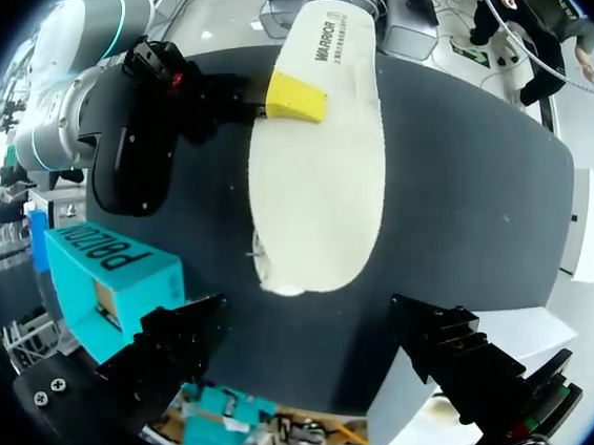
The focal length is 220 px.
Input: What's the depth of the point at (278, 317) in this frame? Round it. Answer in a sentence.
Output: Measured from the camera, the point at (278, 317) is 13 inches away.
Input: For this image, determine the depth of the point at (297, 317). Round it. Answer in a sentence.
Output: Measured from the camera, the point at (297, 317) is 13 inches away.
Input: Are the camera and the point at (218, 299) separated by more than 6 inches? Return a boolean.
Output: false
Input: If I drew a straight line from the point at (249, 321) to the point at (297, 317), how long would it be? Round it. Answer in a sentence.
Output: Taking depth into account, the point at (249, 321) and the point at (297, 317) are 3 inches apart.
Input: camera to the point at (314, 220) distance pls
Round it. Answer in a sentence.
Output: The photo places the point at (314, 220) at a depth of 5 inches.
